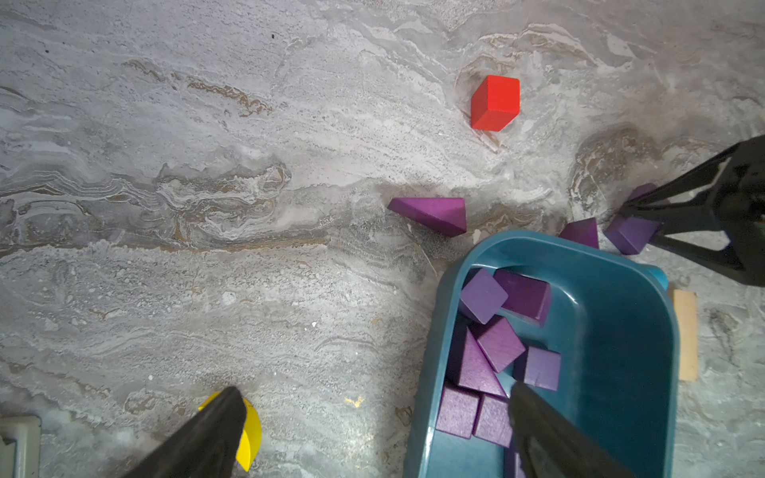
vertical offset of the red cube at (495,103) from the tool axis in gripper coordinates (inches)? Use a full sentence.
The TCP, moving up or down in the gripper's frame to center on the red cube at (495,103), needs to go 3.3 in up.
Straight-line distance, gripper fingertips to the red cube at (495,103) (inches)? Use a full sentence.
The separation between the fingertips and the red cube at (495,103) measures 8.9 in.
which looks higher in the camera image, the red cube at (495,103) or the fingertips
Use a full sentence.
The red cube at (495,103) is higher in the camera image.
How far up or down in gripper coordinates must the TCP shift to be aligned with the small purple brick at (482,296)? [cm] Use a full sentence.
For the arm to point straight at the small purple brick at (482,296), its up/down shift in the end effector's frame is 3.6 cm down.
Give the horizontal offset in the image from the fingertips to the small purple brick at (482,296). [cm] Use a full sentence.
The side offset from the fingertips to the small purple brick at (482,296) works out to 8.0 cm to the right.
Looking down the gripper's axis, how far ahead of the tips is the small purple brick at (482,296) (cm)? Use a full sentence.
The approach depth from the fingertips to the small purple brick at (482,296) is about 10.1 cm.
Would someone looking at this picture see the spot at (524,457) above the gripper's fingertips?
No.
